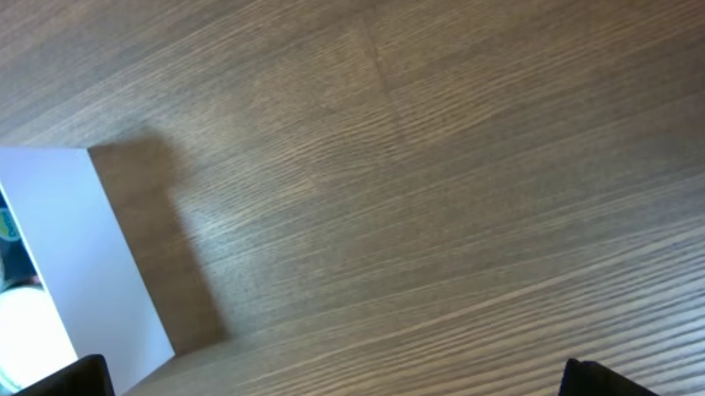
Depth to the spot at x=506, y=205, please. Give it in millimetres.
It's roughly 330 millimetres from the lens.
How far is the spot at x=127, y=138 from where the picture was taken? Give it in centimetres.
Approximately 37.9 centimetres.
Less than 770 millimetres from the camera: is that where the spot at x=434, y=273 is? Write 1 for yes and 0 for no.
1
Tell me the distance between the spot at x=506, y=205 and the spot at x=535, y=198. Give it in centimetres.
Roughly 2.0 centimetres in a straight line.
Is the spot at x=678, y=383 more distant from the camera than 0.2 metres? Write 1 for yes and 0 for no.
1
